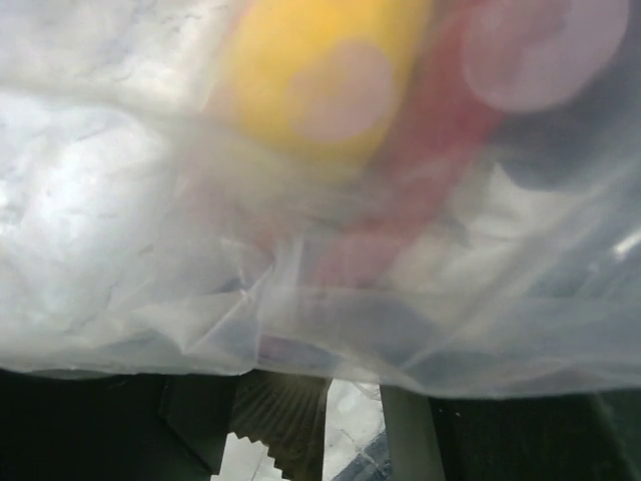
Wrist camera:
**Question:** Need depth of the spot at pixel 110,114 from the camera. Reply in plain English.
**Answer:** Its depth is about 14.6 centimetres.

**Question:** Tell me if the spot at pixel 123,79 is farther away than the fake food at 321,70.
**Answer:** Nope.

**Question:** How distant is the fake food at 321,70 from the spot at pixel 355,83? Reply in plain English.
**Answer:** Approximately 1.7 centimetres.

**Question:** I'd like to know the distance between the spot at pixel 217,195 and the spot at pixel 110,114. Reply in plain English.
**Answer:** I get 4.9 centimetres.

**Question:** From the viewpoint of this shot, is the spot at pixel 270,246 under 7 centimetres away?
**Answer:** Nope.

